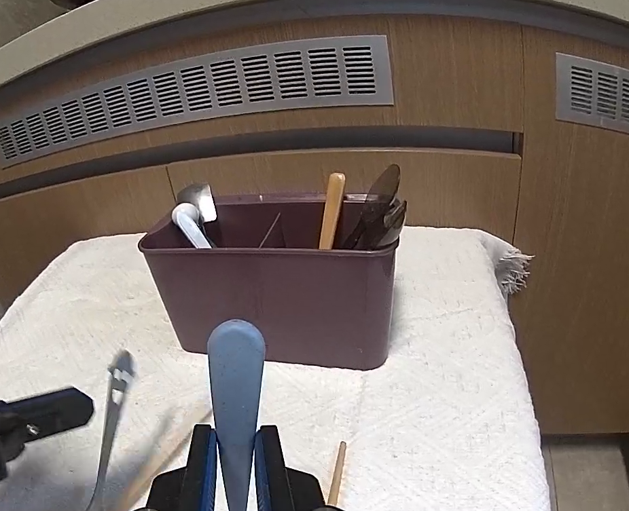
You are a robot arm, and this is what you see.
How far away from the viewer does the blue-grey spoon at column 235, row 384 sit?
Roughly 9.6 cm from the viewpoint.
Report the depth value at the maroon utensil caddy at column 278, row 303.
28.9 cm from the camera.
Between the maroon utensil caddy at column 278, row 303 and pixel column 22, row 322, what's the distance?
It's about 32.8 cm.
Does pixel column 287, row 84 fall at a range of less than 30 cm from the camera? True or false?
False.
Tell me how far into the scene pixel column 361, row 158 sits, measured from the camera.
Close to 47.4 cm.
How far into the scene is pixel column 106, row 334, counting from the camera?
Close to 36.9 cm.
